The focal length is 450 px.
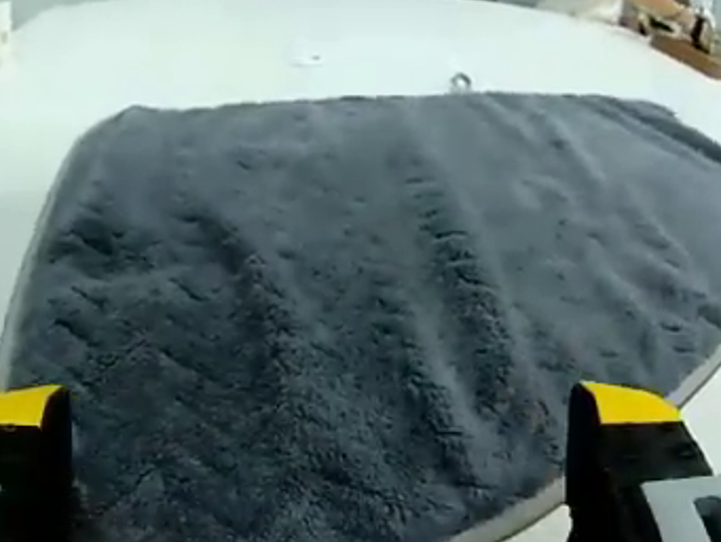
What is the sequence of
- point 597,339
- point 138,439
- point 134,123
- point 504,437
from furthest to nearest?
point 134,123, point 597,339, point 504,437, point 138,439

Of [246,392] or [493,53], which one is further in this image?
[493,53]

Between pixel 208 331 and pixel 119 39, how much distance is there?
0.54 meters

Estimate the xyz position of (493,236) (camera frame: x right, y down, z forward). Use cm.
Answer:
(7.4, -1.8, 24.1)

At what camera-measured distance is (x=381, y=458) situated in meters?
0.14

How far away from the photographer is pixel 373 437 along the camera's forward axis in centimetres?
15.0

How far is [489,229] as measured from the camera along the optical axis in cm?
24.6

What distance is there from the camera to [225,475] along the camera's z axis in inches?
5.18

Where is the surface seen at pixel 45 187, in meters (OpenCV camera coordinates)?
(-0.202, -0.046, 0.233)

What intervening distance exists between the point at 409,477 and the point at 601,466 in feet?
0.26

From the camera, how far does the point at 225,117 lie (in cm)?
30.8

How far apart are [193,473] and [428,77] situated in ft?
1.44

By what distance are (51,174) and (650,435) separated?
0.33 meters

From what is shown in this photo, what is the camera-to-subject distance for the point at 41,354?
0.15 m

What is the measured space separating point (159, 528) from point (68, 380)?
6.8 cm

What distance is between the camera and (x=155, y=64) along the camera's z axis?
413mm

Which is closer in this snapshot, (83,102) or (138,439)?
(138,439)

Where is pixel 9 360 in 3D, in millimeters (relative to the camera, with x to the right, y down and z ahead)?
(-143, 45, 142)

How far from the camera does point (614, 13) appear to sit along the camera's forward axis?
1231 mm

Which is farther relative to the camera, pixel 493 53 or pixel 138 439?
pixel 493 53

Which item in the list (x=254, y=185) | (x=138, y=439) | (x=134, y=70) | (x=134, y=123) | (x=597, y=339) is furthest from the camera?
(x=134, y=70)

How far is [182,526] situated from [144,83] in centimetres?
39.4

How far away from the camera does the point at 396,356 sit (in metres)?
0.18
